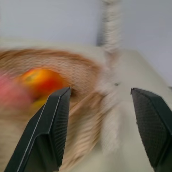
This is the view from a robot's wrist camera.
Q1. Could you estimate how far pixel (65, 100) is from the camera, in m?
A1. Roughly 0.084 m

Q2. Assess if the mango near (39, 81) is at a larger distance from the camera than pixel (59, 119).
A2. Yes

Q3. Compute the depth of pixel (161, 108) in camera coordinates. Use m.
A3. Roughly 0.067 m

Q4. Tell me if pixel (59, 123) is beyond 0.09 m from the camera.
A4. No

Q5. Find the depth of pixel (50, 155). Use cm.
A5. Roughly 6.4 cm

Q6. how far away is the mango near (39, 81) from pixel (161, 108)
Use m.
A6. Roughly 0.201 m

